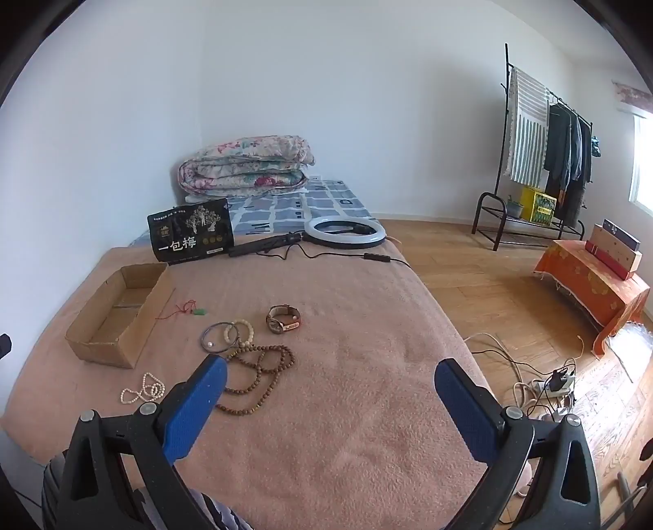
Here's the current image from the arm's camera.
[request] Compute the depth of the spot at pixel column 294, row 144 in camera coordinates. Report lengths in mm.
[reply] The spot at pixel column 294, row 144 sits about 1128 mm away.
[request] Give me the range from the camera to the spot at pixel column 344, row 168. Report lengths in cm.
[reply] About 168.2 cm.
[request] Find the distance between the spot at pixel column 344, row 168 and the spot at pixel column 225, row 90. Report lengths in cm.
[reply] They're about 105.3 cm apart.
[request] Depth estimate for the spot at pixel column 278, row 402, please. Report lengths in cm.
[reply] 30.0 cm, roughly.
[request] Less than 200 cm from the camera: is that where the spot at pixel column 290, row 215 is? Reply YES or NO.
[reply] YES.
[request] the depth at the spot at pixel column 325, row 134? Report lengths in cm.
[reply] Somewhere near 152.6 cm.
